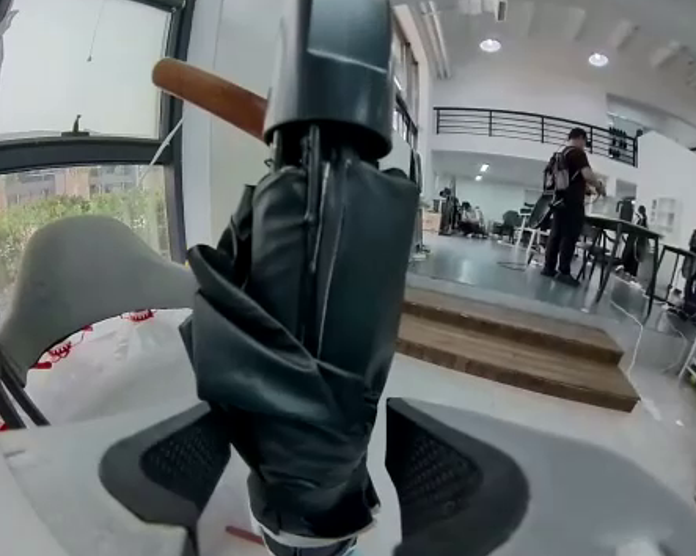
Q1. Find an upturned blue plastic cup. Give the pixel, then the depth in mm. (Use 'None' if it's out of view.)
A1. None

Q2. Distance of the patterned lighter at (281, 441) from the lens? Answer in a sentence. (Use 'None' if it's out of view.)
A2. None

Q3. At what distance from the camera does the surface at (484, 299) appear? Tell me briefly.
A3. Depth: 1639 millimeters.

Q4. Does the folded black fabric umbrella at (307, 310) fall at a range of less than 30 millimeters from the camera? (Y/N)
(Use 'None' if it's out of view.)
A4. N.

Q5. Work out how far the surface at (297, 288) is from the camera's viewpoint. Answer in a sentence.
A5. The depth is 63 millimeters.

